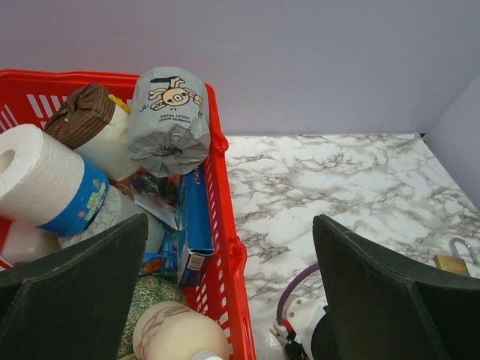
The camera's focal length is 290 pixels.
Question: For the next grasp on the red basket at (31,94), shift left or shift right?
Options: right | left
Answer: left

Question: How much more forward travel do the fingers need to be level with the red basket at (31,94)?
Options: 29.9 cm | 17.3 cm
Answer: 29.9 cm

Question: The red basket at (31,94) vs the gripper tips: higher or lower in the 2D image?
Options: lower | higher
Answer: higher

